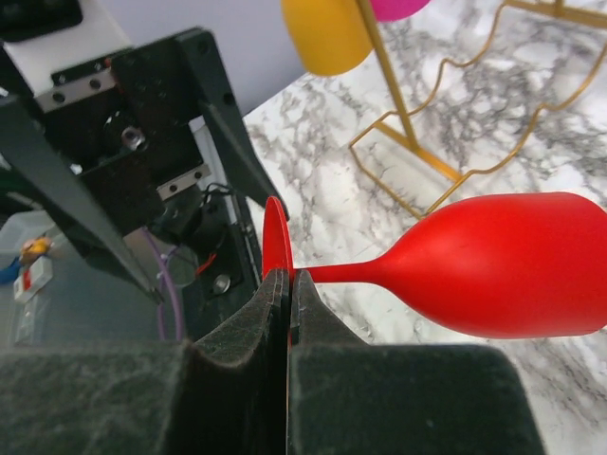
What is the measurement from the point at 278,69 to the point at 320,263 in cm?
42.8

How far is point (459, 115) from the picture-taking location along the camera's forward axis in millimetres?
494

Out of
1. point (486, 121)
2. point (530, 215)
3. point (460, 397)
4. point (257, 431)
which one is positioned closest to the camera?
point (460, 397)

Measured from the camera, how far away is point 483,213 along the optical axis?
0.581 feet

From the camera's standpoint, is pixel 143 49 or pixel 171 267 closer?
pixel 143 49

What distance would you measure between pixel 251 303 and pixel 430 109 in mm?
497

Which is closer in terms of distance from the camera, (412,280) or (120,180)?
(412,280)

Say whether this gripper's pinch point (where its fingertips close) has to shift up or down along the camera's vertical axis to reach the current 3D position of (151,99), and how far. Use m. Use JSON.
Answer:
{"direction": "up", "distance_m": 0.098}

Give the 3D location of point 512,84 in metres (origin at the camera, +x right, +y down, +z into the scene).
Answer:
(0.267, -0.188, 0.476)

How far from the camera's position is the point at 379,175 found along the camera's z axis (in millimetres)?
512

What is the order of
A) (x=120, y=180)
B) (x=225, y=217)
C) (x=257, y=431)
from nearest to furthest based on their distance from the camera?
(x=257, y=431) → (x=120, y=180) → (x=225, y=217)

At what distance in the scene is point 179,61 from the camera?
222mm

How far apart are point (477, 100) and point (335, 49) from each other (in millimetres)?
248

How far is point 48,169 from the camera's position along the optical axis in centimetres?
18.2

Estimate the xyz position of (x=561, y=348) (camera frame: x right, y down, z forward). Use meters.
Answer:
(0.230, 0.107, 0.332)

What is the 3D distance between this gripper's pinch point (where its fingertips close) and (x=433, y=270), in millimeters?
70

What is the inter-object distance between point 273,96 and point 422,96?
1.090 ft

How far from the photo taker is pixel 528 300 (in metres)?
0.163

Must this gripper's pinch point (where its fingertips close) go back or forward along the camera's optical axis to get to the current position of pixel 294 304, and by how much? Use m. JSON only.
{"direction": "back", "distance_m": 0.046}

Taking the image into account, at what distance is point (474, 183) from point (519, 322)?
308 millimetres

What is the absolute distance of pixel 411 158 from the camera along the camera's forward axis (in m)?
0.500

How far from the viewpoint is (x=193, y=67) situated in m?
0.214

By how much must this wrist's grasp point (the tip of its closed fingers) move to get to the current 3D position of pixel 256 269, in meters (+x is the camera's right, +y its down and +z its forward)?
(-0.066, 0.038, 0.391)

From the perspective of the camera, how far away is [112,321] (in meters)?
0.634

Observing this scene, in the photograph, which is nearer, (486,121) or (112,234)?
(112,234)

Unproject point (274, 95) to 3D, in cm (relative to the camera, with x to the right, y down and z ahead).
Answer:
(-6.5, -27.6, 75.7)

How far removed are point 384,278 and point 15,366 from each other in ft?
0.537
